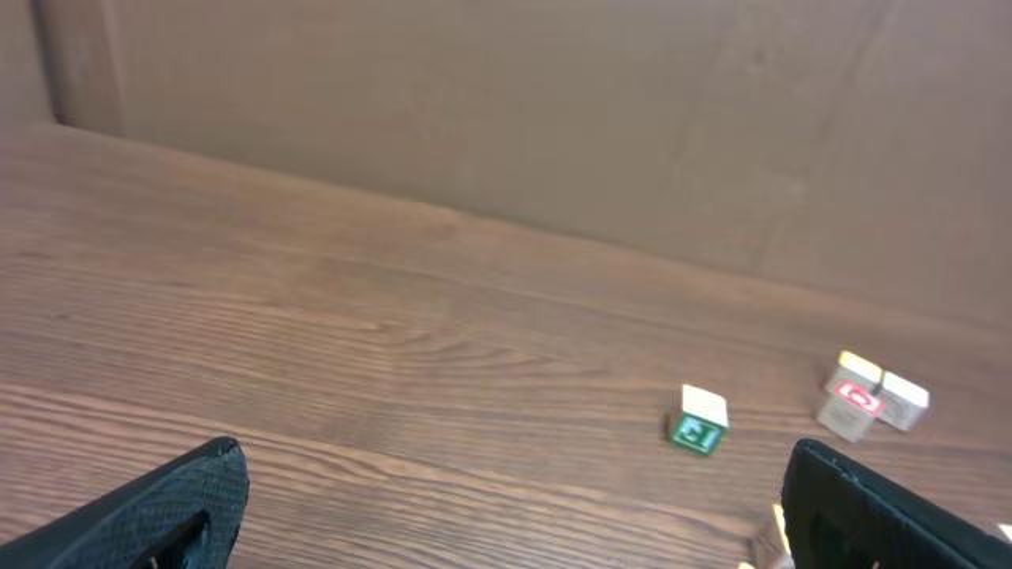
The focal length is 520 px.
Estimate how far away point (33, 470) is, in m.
0.24
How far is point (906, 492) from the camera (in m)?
0.07
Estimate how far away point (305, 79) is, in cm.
57.5
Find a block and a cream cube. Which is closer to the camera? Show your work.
Block: at (701, 425), depth ≈ 33.8 cm
Cream cube: at (905, 397), depth ≈ 40.8 cm
Comparison: 33.8 < 40.8
Answer: block
